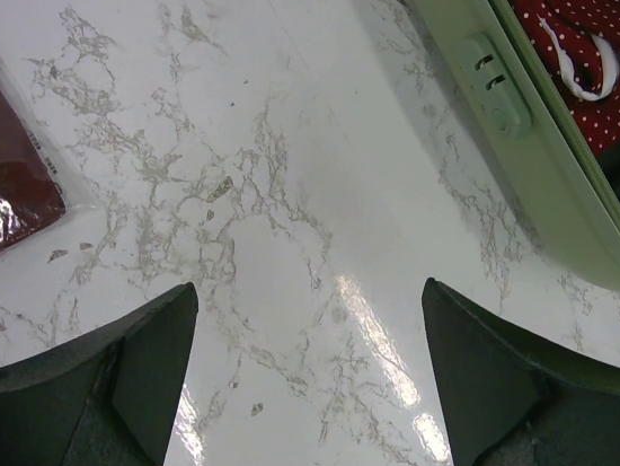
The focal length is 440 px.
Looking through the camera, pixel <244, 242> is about 34.3 centimeters away.
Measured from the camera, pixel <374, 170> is 37.0 centimeters away.
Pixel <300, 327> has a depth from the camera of 34.1 centimeters.
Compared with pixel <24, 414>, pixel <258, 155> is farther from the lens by 29.4 centimeters.
